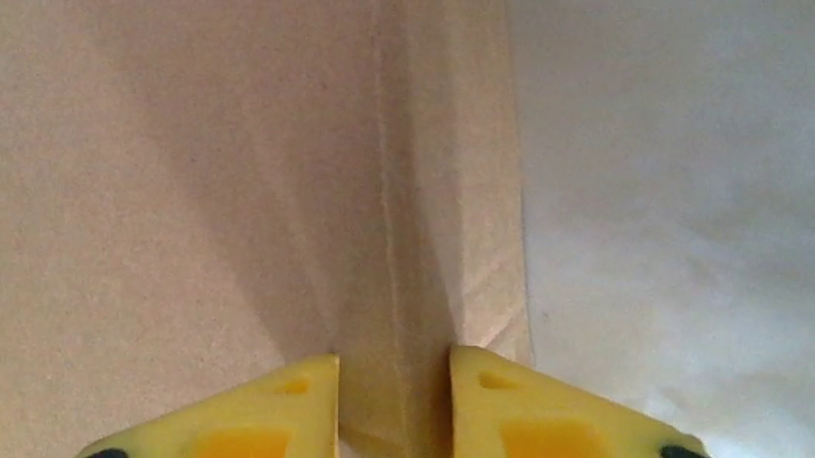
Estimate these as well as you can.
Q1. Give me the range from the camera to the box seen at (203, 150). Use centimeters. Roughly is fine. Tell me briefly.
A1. The depth of the box seen at (203, 150) is 10 cm.

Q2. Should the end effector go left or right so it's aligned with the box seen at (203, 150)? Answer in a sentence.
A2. Compared with the jaws, the box seen at (203, 150) is off to the left.

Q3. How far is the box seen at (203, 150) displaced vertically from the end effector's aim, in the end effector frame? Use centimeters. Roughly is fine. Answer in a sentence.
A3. Viewed through the wrist-mounted camera, the box seen at (203, 150) is displaced vertically from the gripper's boresight by 3 cm up.

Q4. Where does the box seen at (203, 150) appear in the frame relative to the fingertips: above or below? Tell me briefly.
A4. The box seen at (203, 150) appears above the fingertips in the frame.

